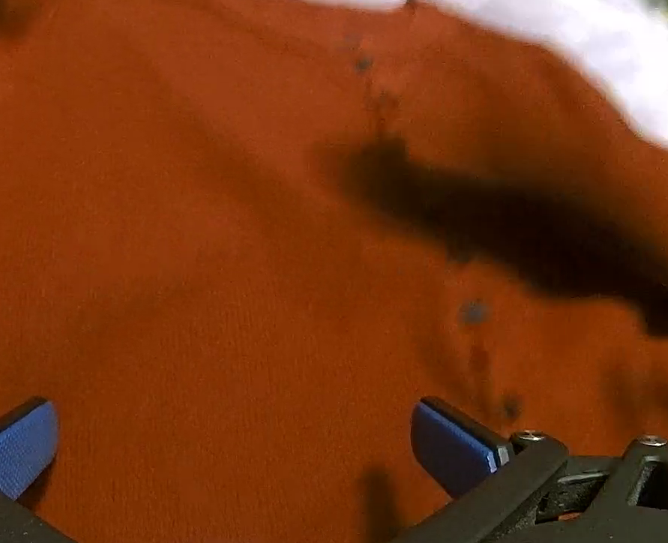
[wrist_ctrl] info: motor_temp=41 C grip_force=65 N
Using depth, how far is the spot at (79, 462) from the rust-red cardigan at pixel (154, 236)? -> Close to 0.079 metres.
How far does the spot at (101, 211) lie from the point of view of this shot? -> I'd say 0.177 metres.
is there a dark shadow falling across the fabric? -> yes, there's a dark shadow on the right side of the fabric.
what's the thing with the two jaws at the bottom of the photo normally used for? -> it's a gripper, used for grasping and picking things up.
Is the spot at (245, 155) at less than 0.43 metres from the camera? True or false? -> True.
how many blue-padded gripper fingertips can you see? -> there are two, one at the left edge and one toward the right.
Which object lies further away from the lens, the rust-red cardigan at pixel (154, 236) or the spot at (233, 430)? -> The rust-red cardigan at pixel (154, 236) is farther.
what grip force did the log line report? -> 65 N
